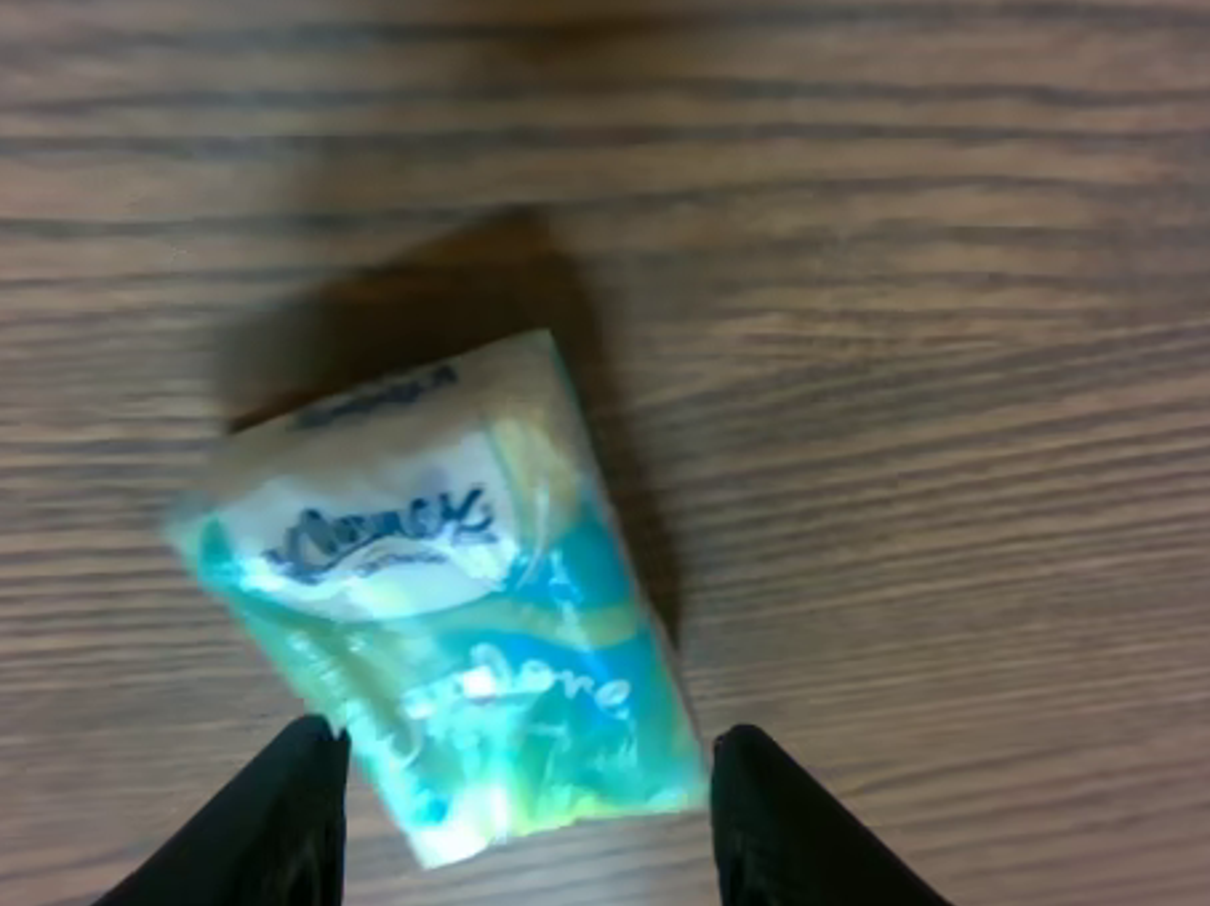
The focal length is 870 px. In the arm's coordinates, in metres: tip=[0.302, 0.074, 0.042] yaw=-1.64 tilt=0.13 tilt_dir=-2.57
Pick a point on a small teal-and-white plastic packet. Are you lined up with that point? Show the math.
Small teal-and-white plastic packet: pixel (457, 600)
Where the gripper would land: (538, 631)
Error right in the picture ≈ -0.010 m
Error up in the picture ≈ 0.006 m
Picture right, in the arm's axes = (cos(yaw), sin(yaw)) = (cos(-1.64), sin(-1.64)) = (-0.069, -0.998)
Picture up, in the arm's axes = (-sin(yaw), cos(yaw)) = (0.998, -0.069)
Move = error right · picture right + error up · picture up = -0.010 · (-0.069, -0.998) + 0.006 · (0.998, -0.069) = (0.007, 0.010) m
Target = tip + move = (0.302, 0.074) + (0.007, 0.010) = (0.309, 0.084) m
Length of the move = √(0.007² + 0.010²) = 0.012 m
Lined up (within 0.02 m)? 0.012 < 0.02, so yes
